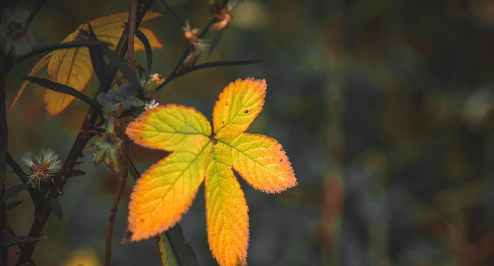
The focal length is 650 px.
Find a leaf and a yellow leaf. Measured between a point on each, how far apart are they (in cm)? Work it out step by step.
Leaf: at (209, 167), depth ≈ 28.3 cm
Yellow leaf: at (80, 57), depth ≈ 32.6 cm
Difference in the image plane ≈ 8.6 cm
Depth difference = 32.6 − 28.3 = 4.3 cm
Distance = √(difference in the image plane² + depth difference²) = √(8.6² + 4.3²) = 9.6 cm
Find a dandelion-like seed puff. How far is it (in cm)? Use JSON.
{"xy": [42, 166], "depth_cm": 29.4}
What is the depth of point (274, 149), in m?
0.287
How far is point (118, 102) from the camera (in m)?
0.274
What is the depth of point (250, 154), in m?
0.288
